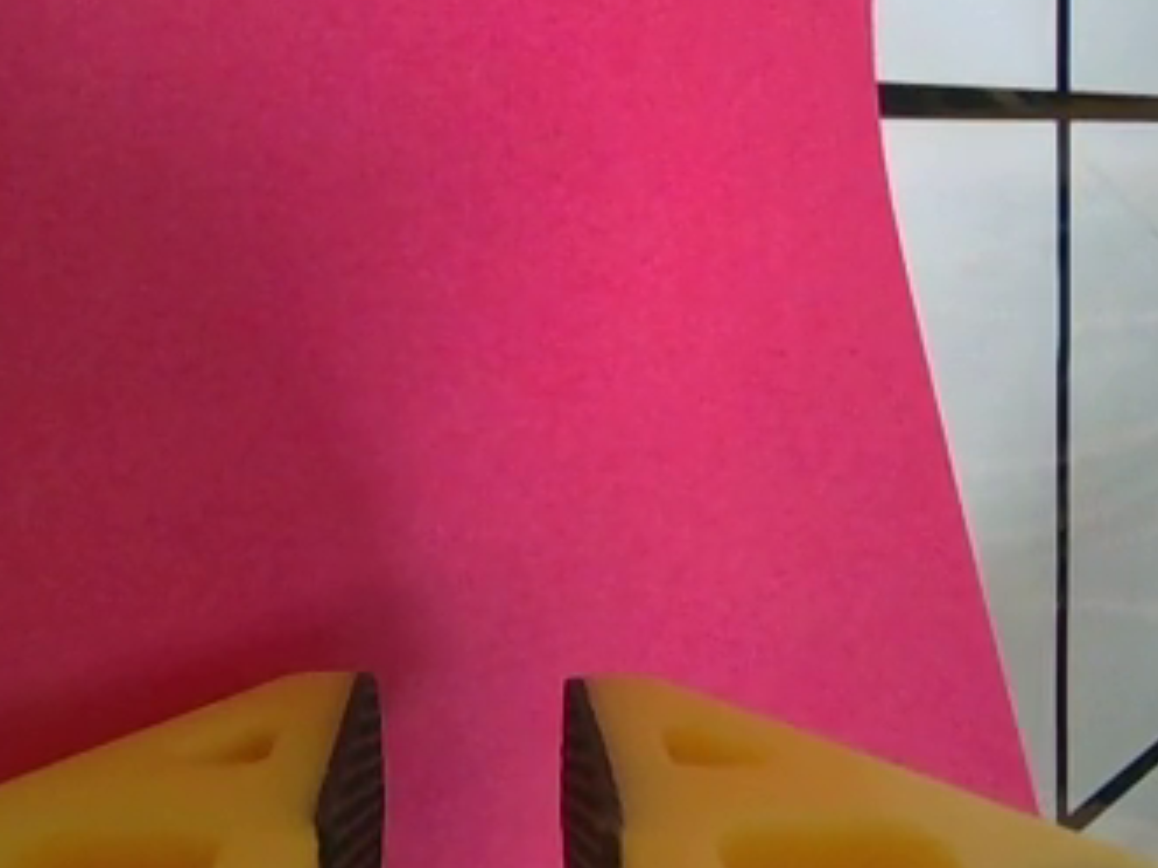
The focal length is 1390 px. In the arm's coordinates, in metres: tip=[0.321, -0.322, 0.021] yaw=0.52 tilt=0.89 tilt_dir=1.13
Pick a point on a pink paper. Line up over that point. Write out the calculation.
Pink paper: at (407, 292)
Going straight down, the gripper lands at: (384, 705)
Offset right in the image: about 0.002 m
Offset up in the image: about 0.030 m
Image right, in the arm's axes = (cos(yaw), sin(yaw)) = (cos(0.52), sin(0.52)) = (0.868, 0.497)
Image up, in the arm's axes = (-sin(yaw), cos(yaw)) = (-0.497, 0.868)
Move = offset right * image right + offset up * image up = 0.002 * (0.868, 0.497) + 0.030 * (-0.497, 0.868) = (-0.013, 0.027) m
Target = tip + move = (0.321, -0.322) + (-0.013, 0.027) = (0.308, -0.295) m
Length of the move = sqrt((-0.013)^2 + 0.027^2) = 0.030 m
Already lined up (within 0.02 m)? 0.030 >= 0.02, so no
